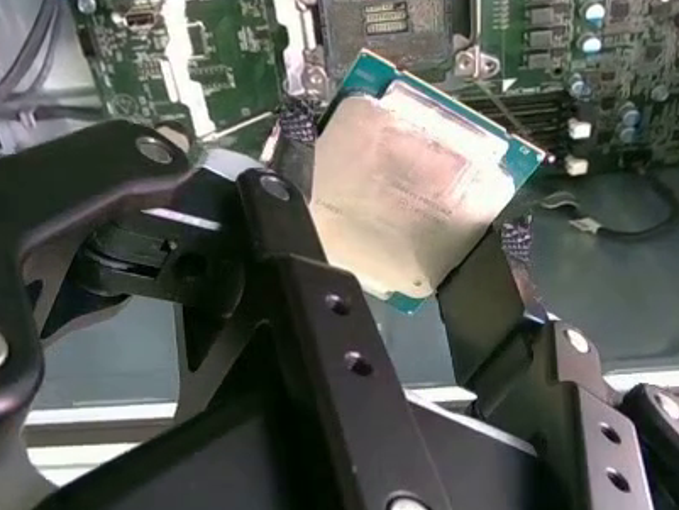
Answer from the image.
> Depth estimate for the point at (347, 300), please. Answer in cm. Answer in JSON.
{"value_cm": 8.7}
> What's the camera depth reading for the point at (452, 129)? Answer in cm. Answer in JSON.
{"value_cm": 13.7}
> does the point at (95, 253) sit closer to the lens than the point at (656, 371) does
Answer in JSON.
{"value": true}
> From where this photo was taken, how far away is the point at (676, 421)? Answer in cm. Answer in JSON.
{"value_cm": 10.9}
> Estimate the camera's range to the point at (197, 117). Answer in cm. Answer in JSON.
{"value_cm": 28.3}
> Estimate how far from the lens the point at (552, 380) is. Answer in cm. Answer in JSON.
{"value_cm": 10.7}
